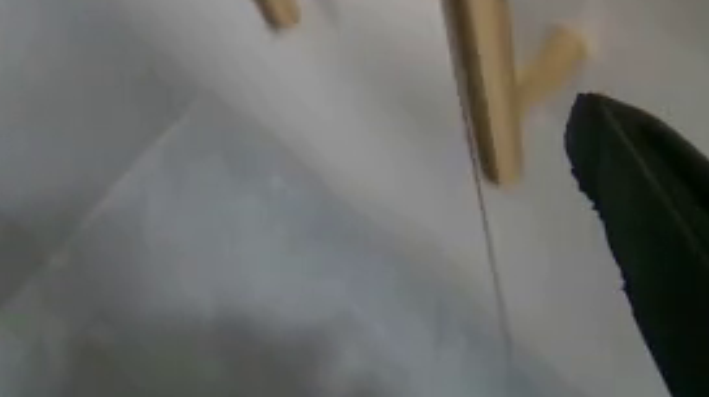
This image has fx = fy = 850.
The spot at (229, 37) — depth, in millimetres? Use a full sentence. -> The camera is separated from the spot at (229, 37) by 501 millimetres.
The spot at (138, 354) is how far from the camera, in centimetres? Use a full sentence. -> The spot at (138, 354) sits 83.5 centimetres from the camera.
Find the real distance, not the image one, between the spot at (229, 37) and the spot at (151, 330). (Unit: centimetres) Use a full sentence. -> The real-world distance between the spot at (229, 37) and the spot at (151, 330) is approximately 42.9 centimetres.
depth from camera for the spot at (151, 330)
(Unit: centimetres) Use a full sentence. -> From the lens, the spot at (151, 330) is about 84.0 centimetres away.
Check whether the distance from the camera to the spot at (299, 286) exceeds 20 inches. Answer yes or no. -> Yes
